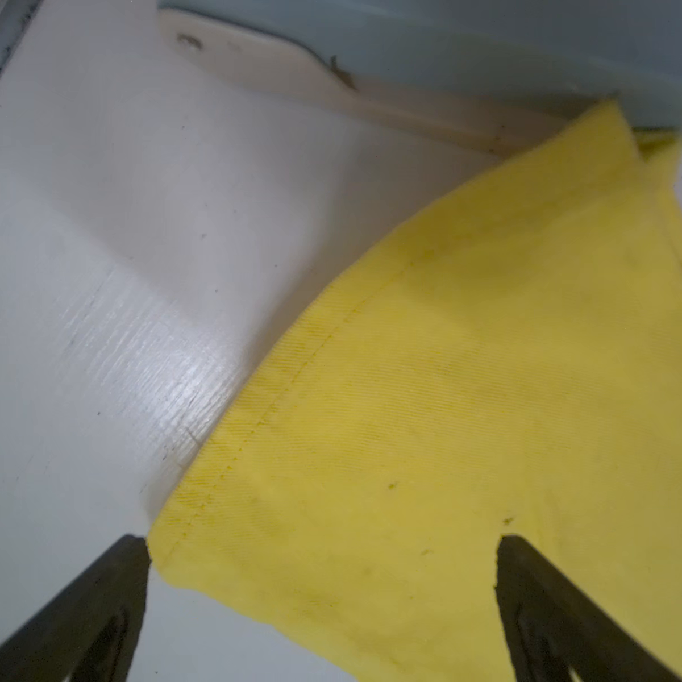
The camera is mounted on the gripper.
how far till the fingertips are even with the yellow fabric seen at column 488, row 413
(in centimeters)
5.6
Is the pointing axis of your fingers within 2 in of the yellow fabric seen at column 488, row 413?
No
